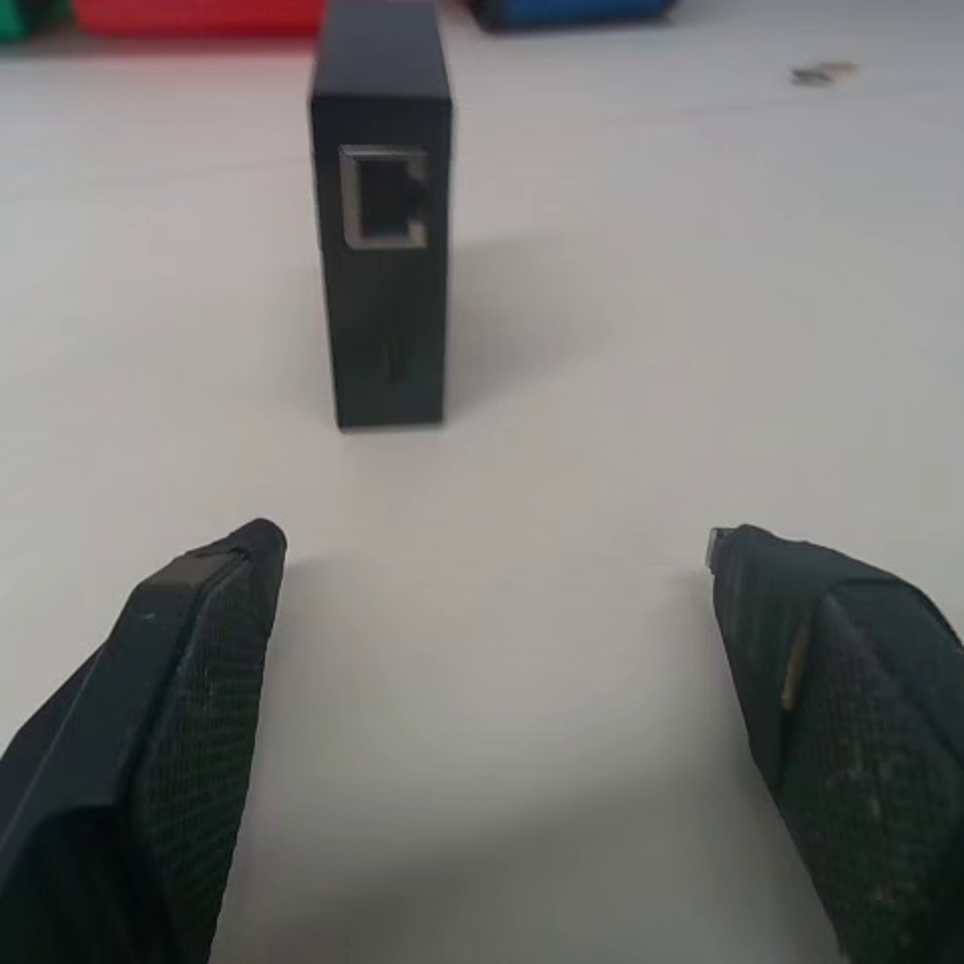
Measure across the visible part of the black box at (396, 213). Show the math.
Physical size: about 1.9 cm
Edge pixels: (318, 213), (446, 213)
Apparent size = 446 - 318 = 128 px
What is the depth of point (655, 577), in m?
0.113
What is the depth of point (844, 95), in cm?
25.5
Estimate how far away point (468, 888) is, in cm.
8.5
